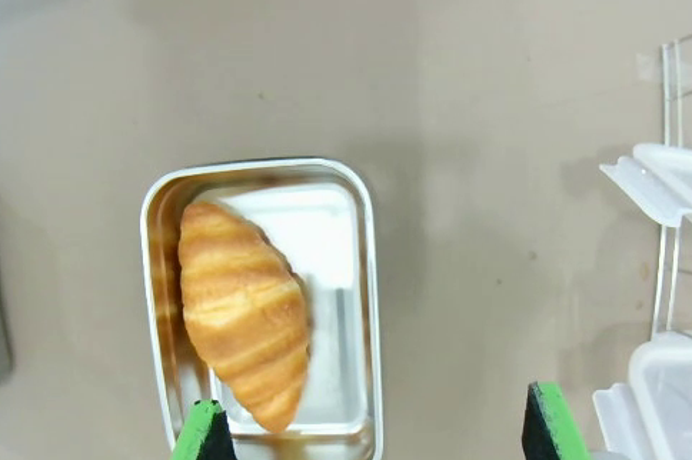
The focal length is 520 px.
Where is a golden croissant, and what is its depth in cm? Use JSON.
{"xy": [245, 307], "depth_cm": 27.7}
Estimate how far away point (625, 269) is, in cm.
30.7
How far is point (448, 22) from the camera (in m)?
0.290
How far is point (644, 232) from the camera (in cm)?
30.2
